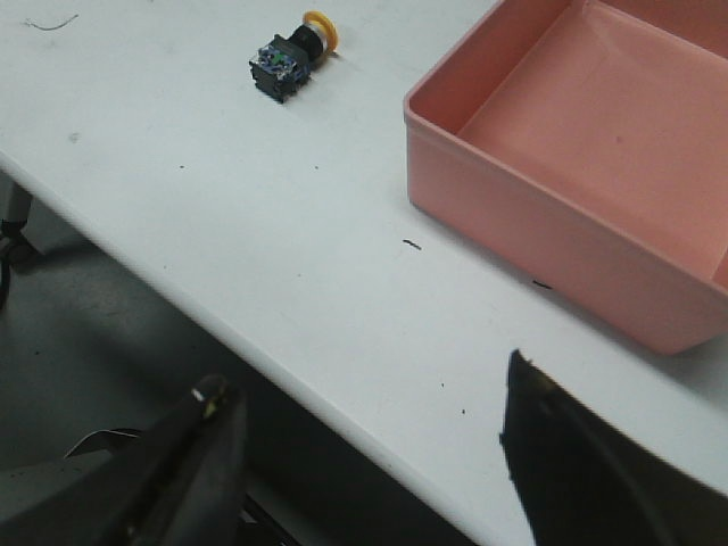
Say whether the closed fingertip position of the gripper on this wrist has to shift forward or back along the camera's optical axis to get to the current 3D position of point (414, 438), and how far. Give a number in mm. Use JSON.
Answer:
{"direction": "forward", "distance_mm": 233}

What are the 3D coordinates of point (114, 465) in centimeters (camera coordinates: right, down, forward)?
(-3.5, 2.9, 8.0)

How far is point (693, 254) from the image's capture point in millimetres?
412

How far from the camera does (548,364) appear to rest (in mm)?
374

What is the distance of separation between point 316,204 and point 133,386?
883 mm

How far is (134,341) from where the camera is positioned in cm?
119.0

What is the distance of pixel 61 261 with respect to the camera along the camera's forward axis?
1.276 metres

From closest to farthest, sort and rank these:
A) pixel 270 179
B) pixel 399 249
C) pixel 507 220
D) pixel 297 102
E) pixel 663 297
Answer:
pixel 663 297 < pixel 507 220 < pixel 399 249 < pixel 270 179 < pixel 297 102

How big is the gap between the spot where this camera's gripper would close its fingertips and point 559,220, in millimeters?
246

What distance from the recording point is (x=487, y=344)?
38.0cm

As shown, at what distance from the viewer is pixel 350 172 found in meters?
0.447

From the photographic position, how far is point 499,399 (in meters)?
0.363

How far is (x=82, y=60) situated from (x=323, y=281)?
30.4 cm

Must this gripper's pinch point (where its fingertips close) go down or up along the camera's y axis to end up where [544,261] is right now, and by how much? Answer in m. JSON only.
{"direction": "up", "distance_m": 0.031}

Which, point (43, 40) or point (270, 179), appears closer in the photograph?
point (270, 179)

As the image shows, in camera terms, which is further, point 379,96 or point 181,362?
point 181,362

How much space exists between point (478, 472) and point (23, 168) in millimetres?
401

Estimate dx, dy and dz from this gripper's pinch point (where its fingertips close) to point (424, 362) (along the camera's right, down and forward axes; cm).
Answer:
(4.0, 3.6, 25.7)

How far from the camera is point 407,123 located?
35.0 cm

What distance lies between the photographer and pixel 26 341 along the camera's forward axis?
1189mm

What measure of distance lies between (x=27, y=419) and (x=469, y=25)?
1.092m

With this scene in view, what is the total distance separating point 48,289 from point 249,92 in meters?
0.984

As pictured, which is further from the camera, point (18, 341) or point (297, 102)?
point (18, 341)

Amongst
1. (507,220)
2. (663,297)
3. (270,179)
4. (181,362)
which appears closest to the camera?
(663,297)

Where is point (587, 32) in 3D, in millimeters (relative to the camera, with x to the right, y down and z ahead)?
(208, -209, 519)

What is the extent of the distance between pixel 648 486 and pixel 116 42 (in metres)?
0.553

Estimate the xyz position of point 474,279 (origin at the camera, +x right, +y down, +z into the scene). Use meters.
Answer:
(0.082, 0.014, 0.403)
